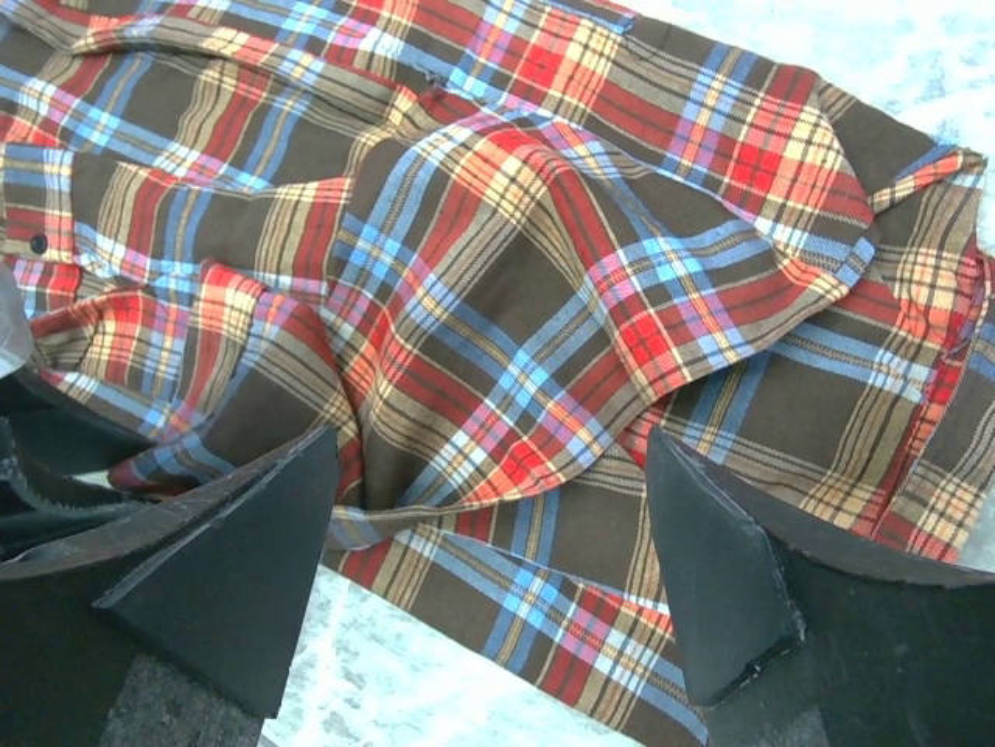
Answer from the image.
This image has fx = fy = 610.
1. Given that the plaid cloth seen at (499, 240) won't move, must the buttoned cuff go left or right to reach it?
right
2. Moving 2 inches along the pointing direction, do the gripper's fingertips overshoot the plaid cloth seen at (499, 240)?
no
